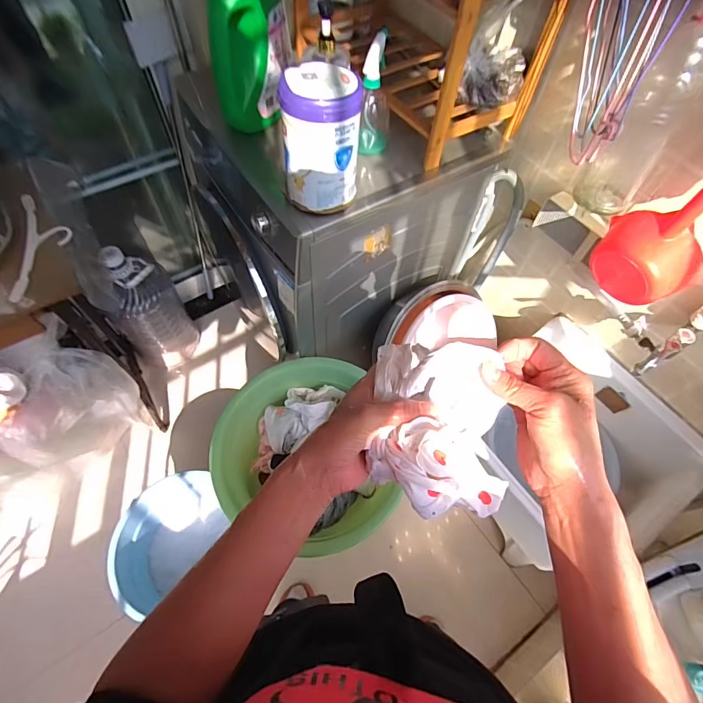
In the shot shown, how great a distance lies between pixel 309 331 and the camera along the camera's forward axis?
3.335 ft

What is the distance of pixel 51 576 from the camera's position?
1237mm

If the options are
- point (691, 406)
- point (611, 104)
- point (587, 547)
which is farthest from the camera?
point (691, 406)

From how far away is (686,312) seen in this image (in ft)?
2.597

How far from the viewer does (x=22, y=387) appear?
38.99 inches

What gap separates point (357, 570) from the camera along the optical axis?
1233mm

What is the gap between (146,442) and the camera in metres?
1.412

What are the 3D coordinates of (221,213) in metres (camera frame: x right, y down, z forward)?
(-0.306, -0.325, 0.974)

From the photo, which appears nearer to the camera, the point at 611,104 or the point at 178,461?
the point at 611,104

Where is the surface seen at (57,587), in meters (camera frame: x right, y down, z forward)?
(-0.880, 0.707, 1.240)

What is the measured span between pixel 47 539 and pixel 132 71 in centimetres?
141.5

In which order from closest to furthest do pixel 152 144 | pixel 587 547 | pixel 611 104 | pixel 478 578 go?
pixel 587 547
pixel 611 104
pixel 478 578
pixel 152 144

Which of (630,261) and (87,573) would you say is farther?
(87,573)

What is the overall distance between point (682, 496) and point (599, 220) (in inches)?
23.84

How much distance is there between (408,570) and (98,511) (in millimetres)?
997

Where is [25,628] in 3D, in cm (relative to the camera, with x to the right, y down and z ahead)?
(-94.5, 80.5, 120.0)

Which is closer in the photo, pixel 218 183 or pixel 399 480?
pixel 399 480

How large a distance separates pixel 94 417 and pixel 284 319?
2.128 ft

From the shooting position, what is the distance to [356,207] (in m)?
0.786

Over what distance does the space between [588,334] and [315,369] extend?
2.327 ft

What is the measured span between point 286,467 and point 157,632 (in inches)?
5.86

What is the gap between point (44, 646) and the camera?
1.218 meters

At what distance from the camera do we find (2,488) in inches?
46.42
